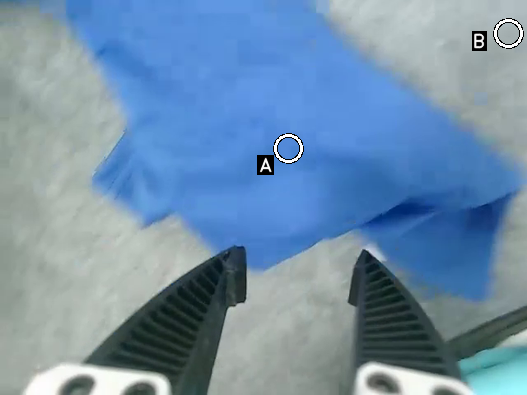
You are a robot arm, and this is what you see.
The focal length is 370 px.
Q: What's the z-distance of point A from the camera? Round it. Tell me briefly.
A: 9 inches.
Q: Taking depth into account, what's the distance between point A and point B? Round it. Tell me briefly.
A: ~6 inches
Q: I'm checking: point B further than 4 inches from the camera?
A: yes
